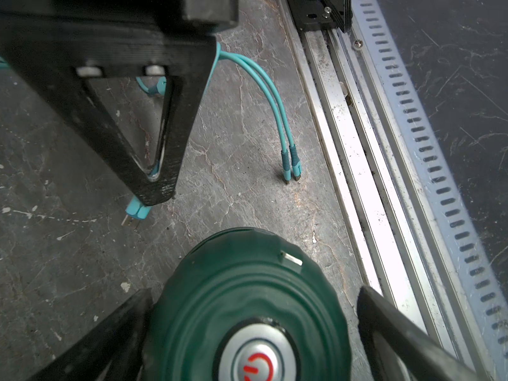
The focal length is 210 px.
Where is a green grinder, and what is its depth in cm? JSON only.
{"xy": [248, 319], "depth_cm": 7.0}
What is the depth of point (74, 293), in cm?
16.3
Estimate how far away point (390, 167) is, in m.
0.220
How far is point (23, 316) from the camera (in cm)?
15.6
